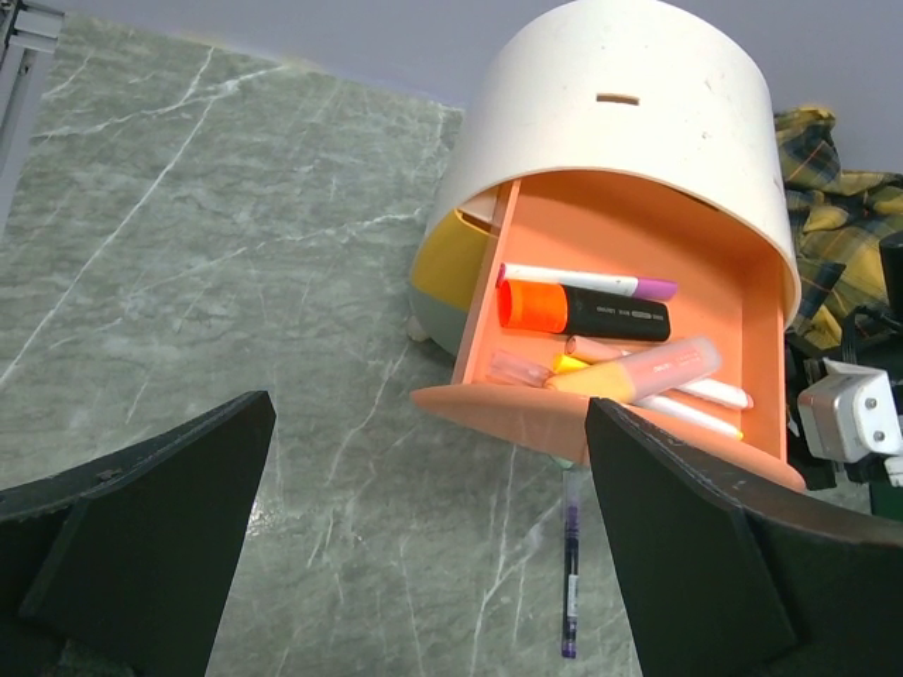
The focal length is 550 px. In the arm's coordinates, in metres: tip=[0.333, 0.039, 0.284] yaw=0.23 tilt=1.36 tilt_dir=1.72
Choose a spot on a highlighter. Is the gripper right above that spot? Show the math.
Highlighter: pixel (534, 306)
Going straight down, the gripper lands at: (297, 532)
Gap right in the image ≈ 0.081 m
Gap up in the image ≈ 0.092 m
Image right, in the arm's axes = (cos(yaw), sin(yaw)) = (cos(0.23), sin(0.23)) = (0.974, 0.228)
Image up, in the arm's axes = (-sin(yaw), cos(yaw)) = (-0.228, 0.974)
Move = gap right * image right + gap up * image up = 0.081 * (0.974, 0.228) + 0.092 * (-0.228, 0.974) = (0.058, 0.108) m
Goal = tip + move = (0.333, 0.039) + (0.058, 0.108) = (0.391, 0.147) m
Length of the move = sqrt(0.058^2 + 0.108^2) = 0.123 m
Lined up (within 0.02 m)? 0.123 >= 0.02, so no
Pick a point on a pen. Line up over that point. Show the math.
Pen: pixel (572, 497)
Going straight down, the gripper lands at: (297, 532)
Gap right in the image ≈ 0.222 m
Gap up in the image ≈ 0.043 m
Image right, in the arm's axes = (cos(yaw), sin(yaw)) = (cos(0.23), sin(0.23)) = (0.974, 0.228)
Image up, in the arm's axes = (-sin(yaw), cos(yaw)) = (-0.228, 0.974)
Move = gap right * image right + gap up * image up = 0.222 * (0.974, 0.228) + 0.043 * (-0.228, 0.974) = (0.206, 0.092) m
Goal = tip + move = (0.333, 0.039) + (0.206, 0.092) = (0.539, 0.131) m
Length of the move = sqrt(0.206^2 + 0.092^2) = 0.226 m
Lined up to begin with (within 0.02 m)? 0.226 >= 0.02, so no
